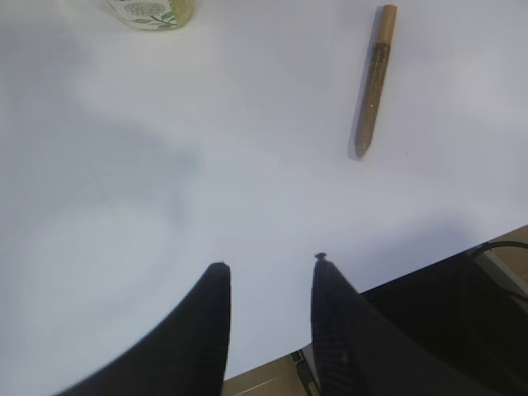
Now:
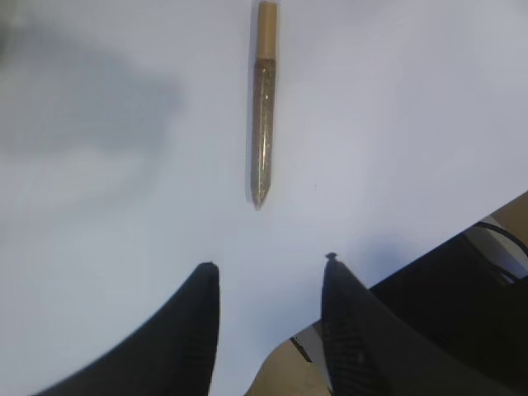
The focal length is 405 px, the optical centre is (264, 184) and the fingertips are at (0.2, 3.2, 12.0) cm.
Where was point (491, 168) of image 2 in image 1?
out of view
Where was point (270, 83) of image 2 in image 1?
[383, 62]
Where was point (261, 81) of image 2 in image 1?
[377, 59]
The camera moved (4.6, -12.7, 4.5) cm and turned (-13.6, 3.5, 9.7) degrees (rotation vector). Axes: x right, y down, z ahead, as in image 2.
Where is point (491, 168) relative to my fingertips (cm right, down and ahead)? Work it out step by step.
Match in image 1: out of view, so can't triangulate
Estimated depth ≈ 30.8 cm
Right of the camera ≈ 17.1 cm
Down from the camera ≈ -1.2 cm
From the fingertips = (right, down, depth) − fingertips = (17.1, -1.2, 30.8) − (0.2, 3.2, 12.0) = (16.9, -4.4, 18.8) cm
Between the fingers? no
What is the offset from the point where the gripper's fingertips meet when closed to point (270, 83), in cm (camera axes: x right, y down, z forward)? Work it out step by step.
Match in image 1: (383, 62)
Lens distortion: small
Without the rotation = (383, 62) rotated by (13.6, -3.5, -9.7) degrees = (336, -69)
Shift in y = -69 − 83 = -152 px
Pixels from centre = -69 − 184 = -253 px
Depth = (focal length × move down − pixels from centre × move ahead) ÷ shift = (405 × (-12.7) − (-253) × 4.5) ÷ (-152) = (-5143.5 − (-1138.5)) ÷ (-152) = -4005 ÷ (-152) = 26.3 cm
Right of the camera = (x − centre x) × depth ÷ focal length = (270 − 264) × 26.3 ÷ 405 = 0.4 cm
Down from the camera = (y − centre y) × depth ÷ focal length = (83 − 184) × 26.3 ÷ 405 = -6.6 cm
From the fingertips = (right, down, depth) − fingertips = (0.4, -6.6, 26.3) − (0.2, 3.2, 12.0) = (0.2, -9.8, 14.3) cm
Between the fingers? no
